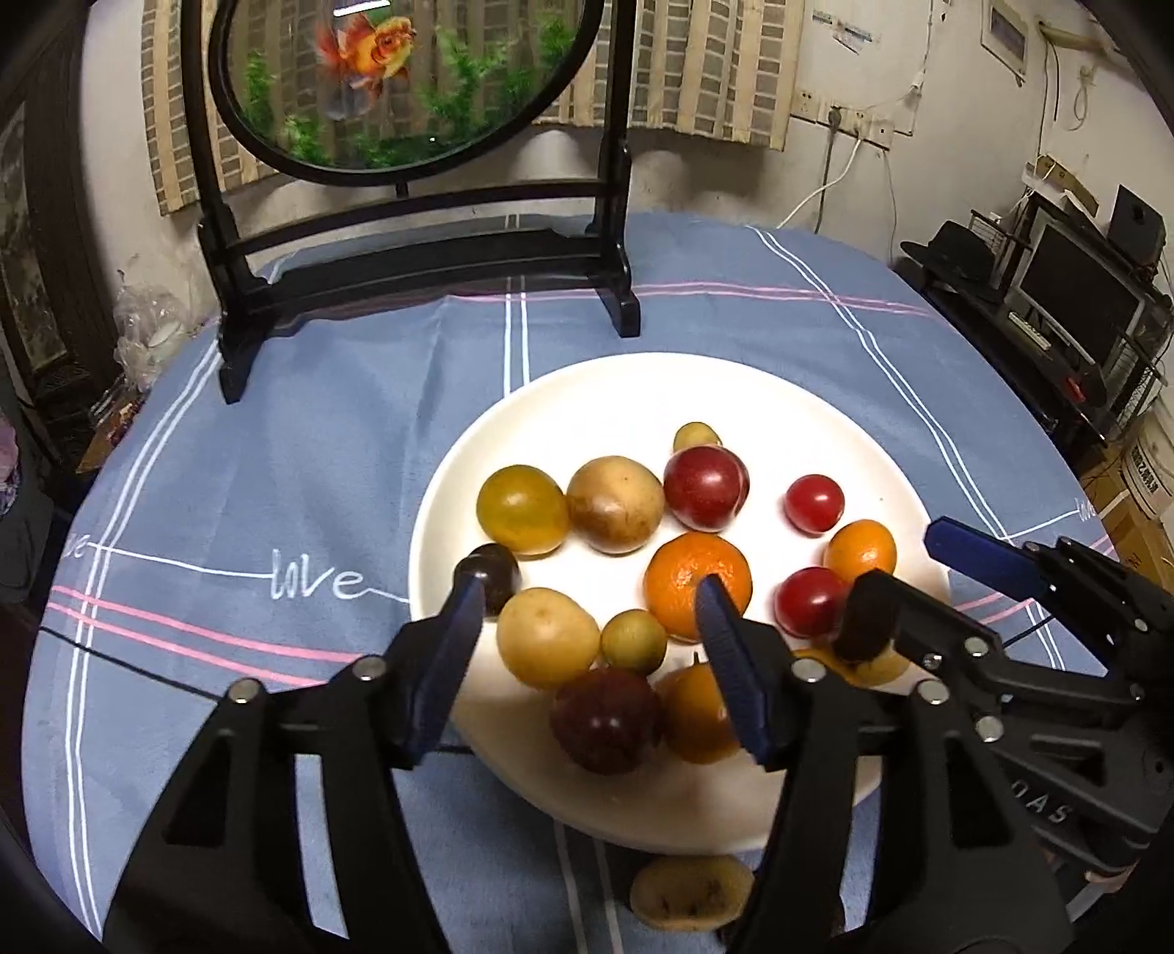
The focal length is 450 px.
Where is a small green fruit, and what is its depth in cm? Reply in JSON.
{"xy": [632, 641], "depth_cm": 15.6}
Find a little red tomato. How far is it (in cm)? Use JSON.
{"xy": [811, 501], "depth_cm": 20.5}
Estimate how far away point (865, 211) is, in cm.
91.0
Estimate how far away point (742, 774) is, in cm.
14.0
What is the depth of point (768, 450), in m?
0.25
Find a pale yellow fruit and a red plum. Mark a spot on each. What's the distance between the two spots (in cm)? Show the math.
Pale yellow fruit: pixel (546, 636), depth ≈ 14.9 cm
Red plum: pixel (705, 485), depth ≈ 19.5 cm
Difference in the image plane ≈ 8.4 cm
Depth difference = 19.5 − 14.9 = 4.6 cm
Distance = √(difference in the image plane² + depth difference²) = √(8.4² + 4.6²) = 9.6 cm
